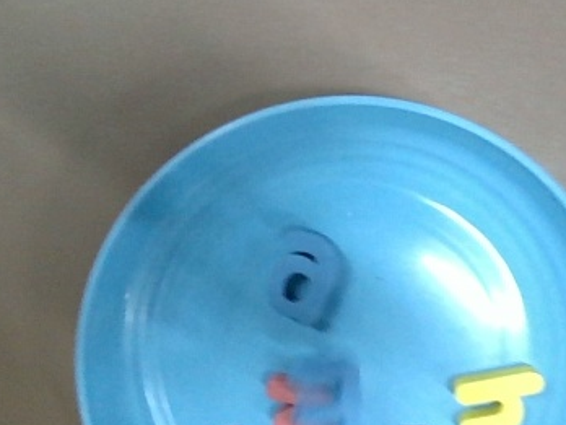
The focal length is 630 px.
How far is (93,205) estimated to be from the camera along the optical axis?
253 mm

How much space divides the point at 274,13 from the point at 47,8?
0.280ft

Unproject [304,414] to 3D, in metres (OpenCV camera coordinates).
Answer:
(0.009, 0.077, 0.240)

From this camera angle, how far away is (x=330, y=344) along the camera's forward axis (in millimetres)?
239

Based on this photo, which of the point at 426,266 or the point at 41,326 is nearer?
the point at 426,266

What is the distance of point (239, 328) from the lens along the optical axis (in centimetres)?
24.3

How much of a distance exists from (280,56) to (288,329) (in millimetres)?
103

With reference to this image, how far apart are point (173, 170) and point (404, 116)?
0.081m

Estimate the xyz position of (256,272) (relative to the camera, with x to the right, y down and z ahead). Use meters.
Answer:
(-0.010, 0.023, 0.241)

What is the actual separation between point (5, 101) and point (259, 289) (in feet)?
0.395

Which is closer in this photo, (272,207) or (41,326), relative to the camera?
(272,207)

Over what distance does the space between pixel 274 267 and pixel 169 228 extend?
40mm

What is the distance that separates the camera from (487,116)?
228 millimetres

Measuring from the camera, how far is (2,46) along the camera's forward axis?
25.3 centimetres

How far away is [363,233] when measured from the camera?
23.4 centimetres

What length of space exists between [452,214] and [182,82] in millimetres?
113

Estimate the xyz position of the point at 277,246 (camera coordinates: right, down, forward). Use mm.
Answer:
(-2, 13, 239)

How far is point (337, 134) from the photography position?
0.223 meters

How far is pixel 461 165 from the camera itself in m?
0.221

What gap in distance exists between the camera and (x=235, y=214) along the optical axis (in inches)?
9.36
